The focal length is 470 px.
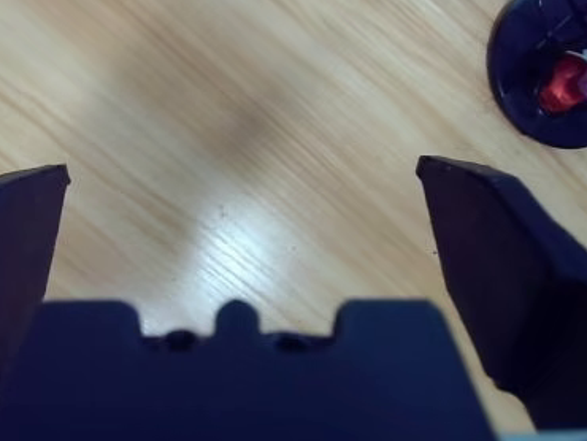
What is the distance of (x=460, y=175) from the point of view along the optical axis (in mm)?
105

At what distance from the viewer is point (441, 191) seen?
114 mm

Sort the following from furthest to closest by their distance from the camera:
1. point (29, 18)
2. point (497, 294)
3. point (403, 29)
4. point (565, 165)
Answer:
point (565, 165), point (403, 29), point (29, 18), point (497, 294)

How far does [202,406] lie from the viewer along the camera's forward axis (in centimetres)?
4.7

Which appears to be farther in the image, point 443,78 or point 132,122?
point 443,78

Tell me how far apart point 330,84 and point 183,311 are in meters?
0.17

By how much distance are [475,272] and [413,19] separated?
24.8cm

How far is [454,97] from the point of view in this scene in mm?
313

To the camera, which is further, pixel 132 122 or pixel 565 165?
pixel 565 165

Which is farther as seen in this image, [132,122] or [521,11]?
[521,11]

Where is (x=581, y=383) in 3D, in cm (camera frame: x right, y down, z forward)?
(4.3, 2.5, 7.8)

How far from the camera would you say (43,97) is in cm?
25.5

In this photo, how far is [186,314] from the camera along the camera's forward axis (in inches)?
11.26

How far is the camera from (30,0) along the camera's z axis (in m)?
0.25

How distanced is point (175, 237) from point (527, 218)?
0.22 meters

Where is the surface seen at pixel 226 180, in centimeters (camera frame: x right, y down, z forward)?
(-4.1, -2.5, 28.4)

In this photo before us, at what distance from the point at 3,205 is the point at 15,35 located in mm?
223

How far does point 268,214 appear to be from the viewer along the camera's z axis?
292 millimetres

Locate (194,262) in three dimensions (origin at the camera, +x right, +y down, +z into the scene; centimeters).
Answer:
(-6.0, 2.6, 28.4)

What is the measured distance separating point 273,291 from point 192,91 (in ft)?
0.43

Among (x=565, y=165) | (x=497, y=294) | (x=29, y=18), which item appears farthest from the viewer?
(x=565, y=165)

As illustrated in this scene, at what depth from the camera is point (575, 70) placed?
0.925 ft

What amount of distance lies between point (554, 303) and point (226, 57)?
0.24 meters
